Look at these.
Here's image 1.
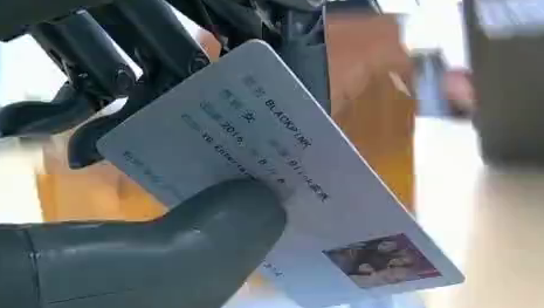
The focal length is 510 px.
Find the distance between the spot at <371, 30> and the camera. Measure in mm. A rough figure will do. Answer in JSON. {"value_mm": 310}
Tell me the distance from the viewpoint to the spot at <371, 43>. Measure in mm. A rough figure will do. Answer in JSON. {"value_mm": 309}
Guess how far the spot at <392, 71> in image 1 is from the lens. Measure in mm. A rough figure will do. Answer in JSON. {"value_mm": 310}
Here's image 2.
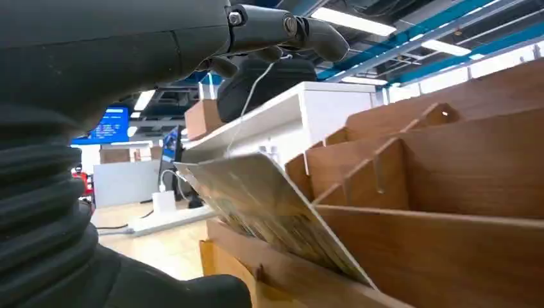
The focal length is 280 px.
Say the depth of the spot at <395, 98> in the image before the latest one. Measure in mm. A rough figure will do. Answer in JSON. {"value_mm": 309}
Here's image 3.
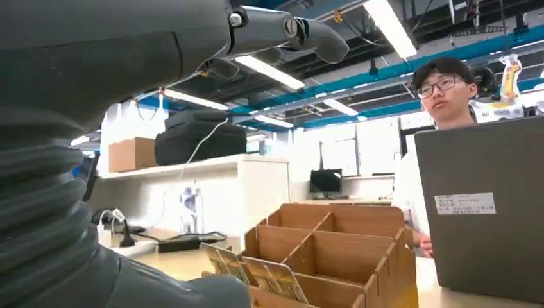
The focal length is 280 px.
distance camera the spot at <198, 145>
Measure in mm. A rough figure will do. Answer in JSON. {"value_mm": 796}
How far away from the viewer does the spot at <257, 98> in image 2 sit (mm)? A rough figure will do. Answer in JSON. {"value_mm": 675}
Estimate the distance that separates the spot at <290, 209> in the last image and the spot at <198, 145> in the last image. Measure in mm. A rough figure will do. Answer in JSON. {"value_mm": 460}
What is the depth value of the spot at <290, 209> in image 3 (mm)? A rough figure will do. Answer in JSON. {"value_mm": 417}
